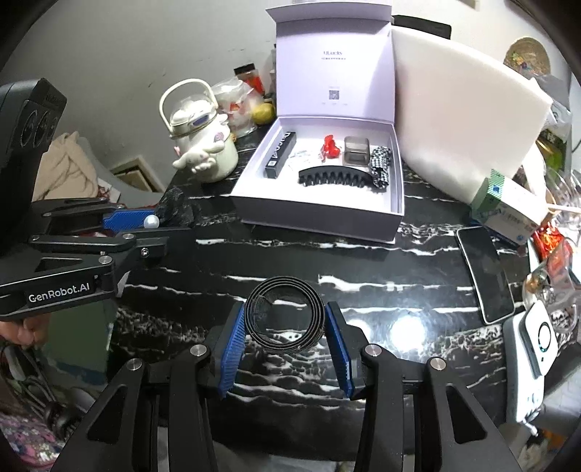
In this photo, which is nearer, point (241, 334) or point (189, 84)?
point (241, 334)

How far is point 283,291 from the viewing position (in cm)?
12.1

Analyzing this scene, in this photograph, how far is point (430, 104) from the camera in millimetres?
229

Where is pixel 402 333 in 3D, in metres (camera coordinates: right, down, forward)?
(0.132, 0.097, 0.216)

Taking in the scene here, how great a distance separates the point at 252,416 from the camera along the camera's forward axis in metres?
0.196

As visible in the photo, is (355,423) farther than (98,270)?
Yes

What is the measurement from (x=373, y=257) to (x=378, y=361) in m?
0.218

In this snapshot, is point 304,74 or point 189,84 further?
point 189,84

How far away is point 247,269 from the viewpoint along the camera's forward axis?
0.967ft

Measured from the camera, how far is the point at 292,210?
0.921ft

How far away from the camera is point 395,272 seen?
25.5 cm

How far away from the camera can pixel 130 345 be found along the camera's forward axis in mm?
259

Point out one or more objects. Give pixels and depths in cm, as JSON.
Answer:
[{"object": "coiled black strap", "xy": [285, 312], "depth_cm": 25.6}]

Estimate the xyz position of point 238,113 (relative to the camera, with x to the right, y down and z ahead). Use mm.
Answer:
(-107, -299, 424)

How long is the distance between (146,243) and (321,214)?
0.671ft

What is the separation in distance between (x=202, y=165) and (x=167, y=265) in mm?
171

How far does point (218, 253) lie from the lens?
31.6 cm

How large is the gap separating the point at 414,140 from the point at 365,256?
8.86 inches
